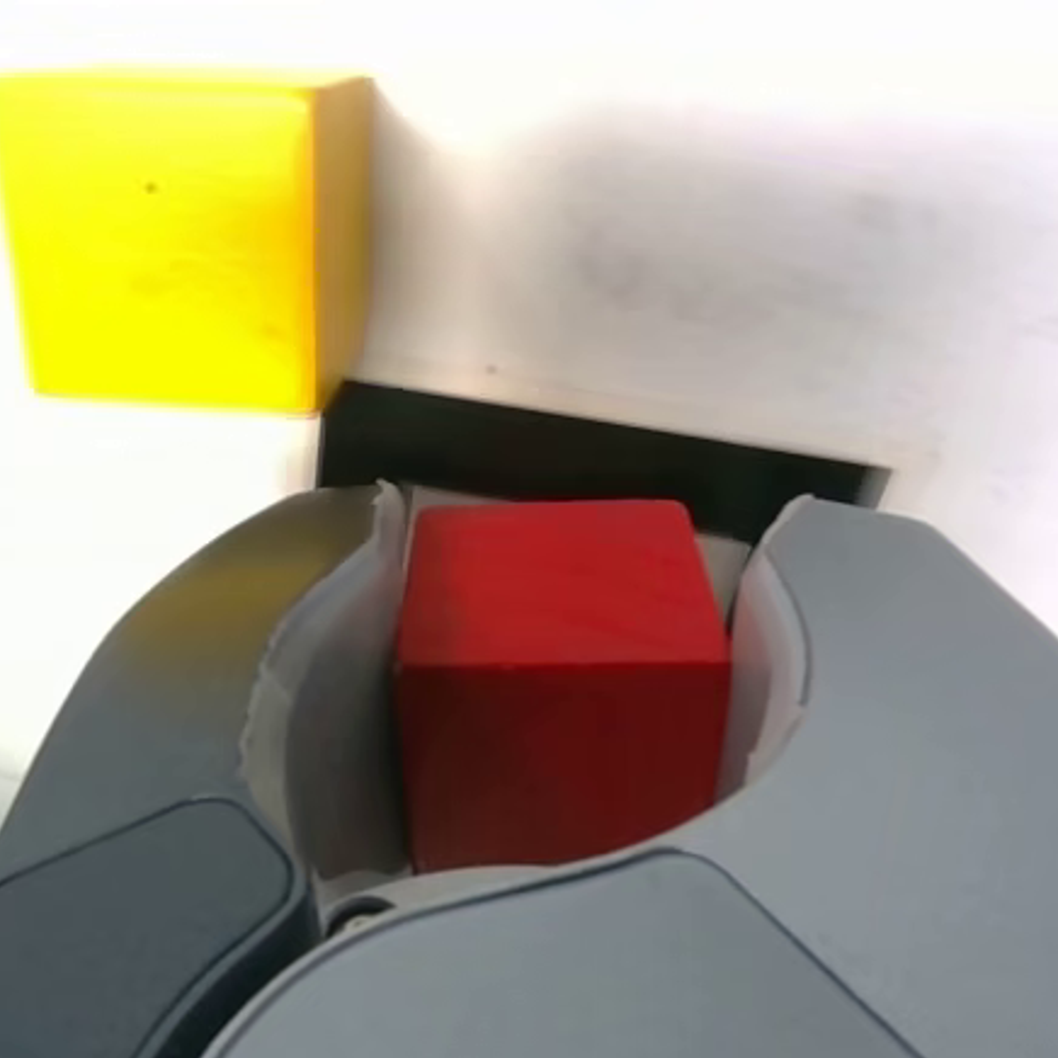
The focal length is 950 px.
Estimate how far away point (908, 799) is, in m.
0.065
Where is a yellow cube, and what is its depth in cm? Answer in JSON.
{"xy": [185, 207], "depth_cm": 11.3}
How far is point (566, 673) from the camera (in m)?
0.110
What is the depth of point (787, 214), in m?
0.141
